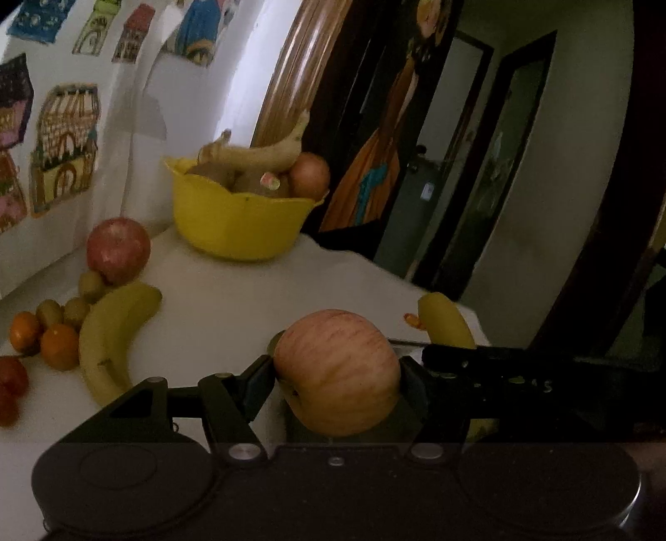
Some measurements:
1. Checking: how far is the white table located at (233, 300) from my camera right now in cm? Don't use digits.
Thirty-one centimetres.
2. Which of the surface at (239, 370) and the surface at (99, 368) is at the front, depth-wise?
The surface at (99, 368).
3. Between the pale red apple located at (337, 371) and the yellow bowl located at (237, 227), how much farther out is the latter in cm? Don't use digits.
Twenty-one centimetres.
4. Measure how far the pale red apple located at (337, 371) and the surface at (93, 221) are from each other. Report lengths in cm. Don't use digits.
Twenty-nine centimetres.
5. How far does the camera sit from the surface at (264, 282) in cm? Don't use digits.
Thirty-six centimetres.
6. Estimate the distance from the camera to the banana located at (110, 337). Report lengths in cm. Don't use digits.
Seventeen centimetres.
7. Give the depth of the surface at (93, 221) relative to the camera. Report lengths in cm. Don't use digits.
Twenty-four centimetres.
